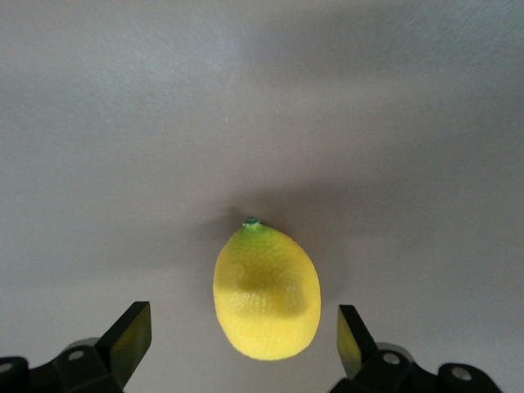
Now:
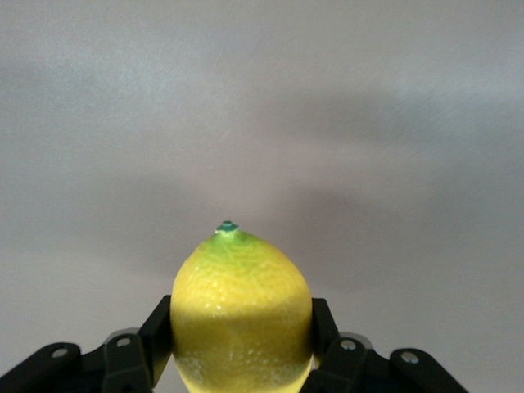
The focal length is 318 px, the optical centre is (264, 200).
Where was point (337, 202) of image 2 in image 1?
[387, 140]
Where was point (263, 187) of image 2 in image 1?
[291, 139]
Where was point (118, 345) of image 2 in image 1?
on the gripper
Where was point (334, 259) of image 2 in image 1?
[394, 212]
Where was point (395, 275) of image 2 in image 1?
[475, 217]
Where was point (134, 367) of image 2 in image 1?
on the gripper
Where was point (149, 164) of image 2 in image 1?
[152, 140]
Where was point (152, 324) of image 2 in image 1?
on the gripper
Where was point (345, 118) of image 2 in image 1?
[382, 25]
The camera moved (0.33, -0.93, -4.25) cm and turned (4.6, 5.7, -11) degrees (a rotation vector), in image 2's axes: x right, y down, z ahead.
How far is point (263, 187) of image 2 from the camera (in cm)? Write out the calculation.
Match in image 1: (291, 139)
Lens distortion: small
With the camera's turn undone = (291, 139) rotated by (-4.6, -5.7, 11) degrees = (268, 168)
Disparity in y = 168 − 187 = -19 px
Pixels from centre = 168 − 200 = -32 px
Depth = (focal length × move down − pixels from centre × move ahead) ÷ disparity = (318 × (-0.93) − (-32) × (-4.25)) ÷ (-19) = (-295.74 − 136) ÷ (-19) = -431.74 ÷ (-19) = 22.7 cm
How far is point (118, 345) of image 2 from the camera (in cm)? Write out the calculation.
Match in image 1: it moves with the camera, so can't triangulate
Estimated depth ≈ 11.0 cm
